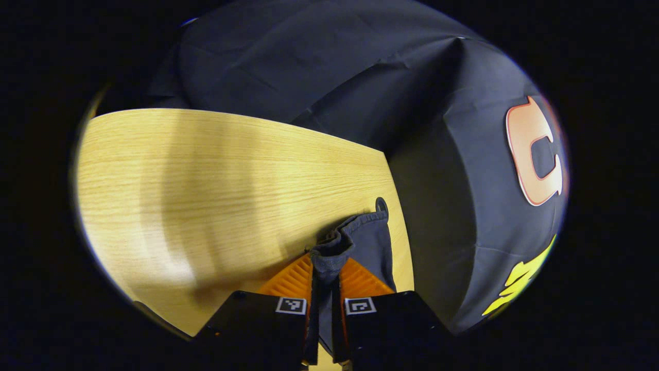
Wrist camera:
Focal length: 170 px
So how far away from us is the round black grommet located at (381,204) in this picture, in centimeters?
around 29.1 cm
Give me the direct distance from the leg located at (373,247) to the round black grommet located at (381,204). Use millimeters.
around 118 mm
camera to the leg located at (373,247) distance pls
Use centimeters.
around 19.4 cm
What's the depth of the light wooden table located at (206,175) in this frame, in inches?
around 3.6 in
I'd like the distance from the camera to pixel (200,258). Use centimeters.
around 7.2 cm
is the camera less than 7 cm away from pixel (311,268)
no
